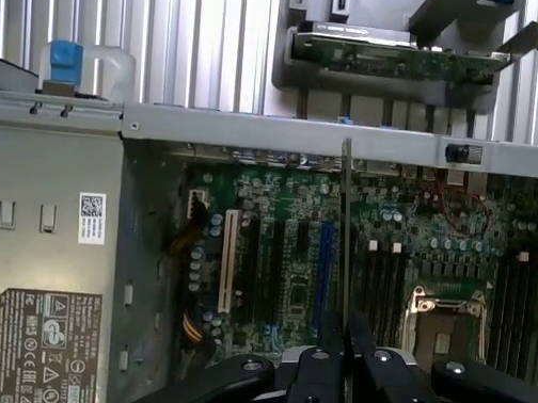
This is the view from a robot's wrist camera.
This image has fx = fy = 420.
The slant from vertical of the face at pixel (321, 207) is 88 degrees.
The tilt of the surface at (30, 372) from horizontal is 4 degrees.
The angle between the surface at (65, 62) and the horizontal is 9 degrees.
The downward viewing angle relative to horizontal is 88 degrees.
